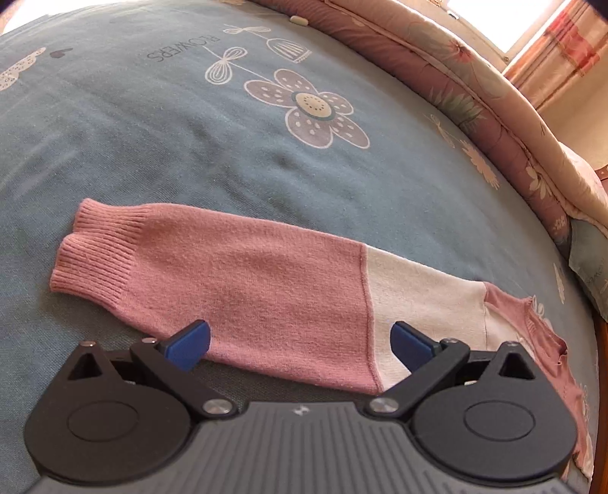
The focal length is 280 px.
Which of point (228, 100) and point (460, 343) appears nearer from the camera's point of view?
point (460, 343)

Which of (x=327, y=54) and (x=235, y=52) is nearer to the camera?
(x=235, y=52)

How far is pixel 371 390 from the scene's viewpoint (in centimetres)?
17.3

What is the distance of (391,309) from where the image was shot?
0.711ft

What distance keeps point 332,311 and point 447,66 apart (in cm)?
73.6

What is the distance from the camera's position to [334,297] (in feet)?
0.66

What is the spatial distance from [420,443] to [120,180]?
23.3cm

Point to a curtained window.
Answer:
(562, 42)

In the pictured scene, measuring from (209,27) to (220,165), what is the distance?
0.36 metres

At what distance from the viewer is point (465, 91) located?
569mm

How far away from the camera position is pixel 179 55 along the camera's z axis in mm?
278

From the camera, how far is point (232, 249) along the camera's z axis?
18.5 cm

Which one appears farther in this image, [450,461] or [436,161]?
[436,161]

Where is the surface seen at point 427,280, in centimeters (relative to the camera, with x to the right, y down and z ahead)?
(12.1, 2.3, 25.2)

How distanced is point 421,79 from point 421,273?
61.4cm

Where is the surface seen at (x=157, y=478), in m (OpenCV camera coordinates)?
(-0.026, 0.040, 0.034)

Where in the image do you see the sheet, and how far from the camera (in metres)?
(190, 114), 0.235 metres

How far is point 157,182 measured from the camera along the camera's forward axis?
191 mm

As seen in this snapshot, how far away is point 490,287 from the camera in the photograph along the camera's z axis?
0.977ft
